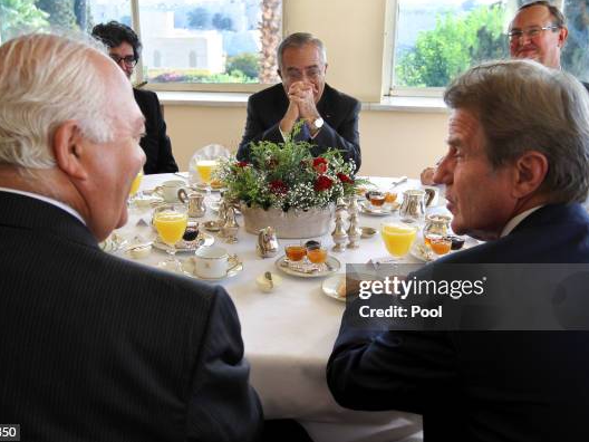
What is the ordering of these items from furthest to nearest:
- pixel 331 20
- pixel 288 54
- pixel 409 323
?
pixel 331 20
pixel 288 54
pixel 409 323

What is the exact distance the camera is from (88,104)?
0.81 meters

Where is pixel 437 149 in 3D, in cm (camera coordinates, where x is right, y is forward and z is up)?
(104, 389, 52)

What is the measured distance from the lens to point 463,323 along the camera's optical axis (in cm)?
91

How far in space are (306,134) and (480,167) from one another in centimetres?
157

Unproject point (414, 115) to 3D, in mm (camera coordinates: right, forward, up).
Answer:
(864, 3853, 760)

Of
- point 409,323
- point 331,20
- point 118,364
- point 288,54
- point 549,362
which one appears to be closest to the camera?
point 118,364

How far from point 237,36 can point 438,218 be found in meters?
2.87

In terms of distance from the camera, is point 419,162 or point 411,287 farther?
point 419,162

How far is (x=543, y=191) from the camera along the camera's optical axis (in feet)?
3.30

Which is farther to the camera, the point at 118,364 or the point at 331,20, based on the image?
the point at 331,20

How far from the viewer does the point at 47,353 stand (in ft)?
2.28

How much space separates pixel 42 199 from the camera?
781 mm

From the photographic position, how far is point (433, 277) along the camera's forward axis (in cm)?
102

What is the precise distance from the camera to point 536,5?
279cm

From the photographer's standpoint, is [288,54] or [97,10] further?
[97,10]

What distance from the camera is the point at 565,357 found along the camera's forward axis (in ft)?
2.77

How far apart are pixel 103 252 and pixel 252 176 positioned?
1.07m

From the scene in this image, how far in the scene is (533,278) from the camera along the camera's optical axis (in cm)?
89

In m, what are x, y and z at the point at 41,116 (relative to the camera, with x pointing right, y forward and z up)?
(-0.37, 0.78, 0.15)

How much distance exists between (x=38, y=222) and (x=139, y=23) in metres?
3.85

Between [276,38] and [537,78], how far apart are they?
10.7 ft

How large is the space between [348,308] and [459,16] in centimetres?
333
